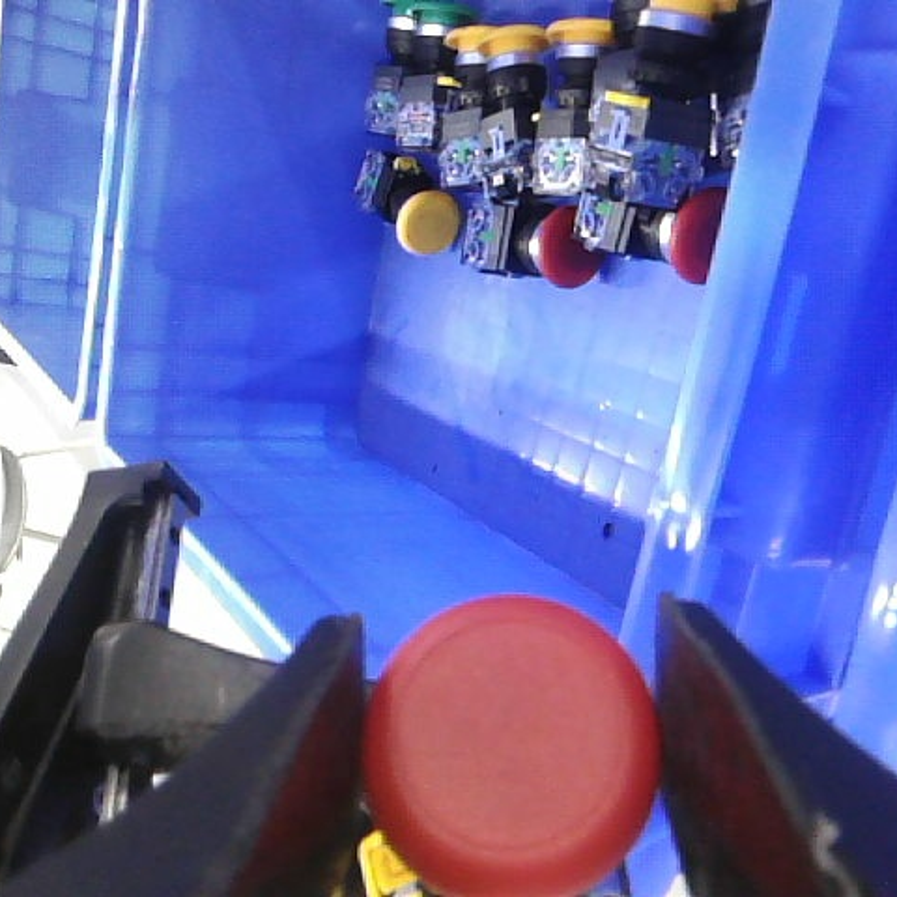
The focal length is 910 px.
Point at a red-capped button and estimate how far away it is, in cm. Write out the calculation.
Location: (512, 739)
Opposite edges: (365, 745), (658, 745)
Apparent size = 658 - 365 = 293 px
Physical size ≈ 3.3 cm
Distance = focal length × physical size / apparent size = 910 × 3.3 / 293 = 10.2 cm
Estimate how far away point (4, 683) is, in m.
0.153
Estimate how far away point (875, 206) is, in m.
0.208
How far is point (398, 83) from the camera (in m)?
0.496
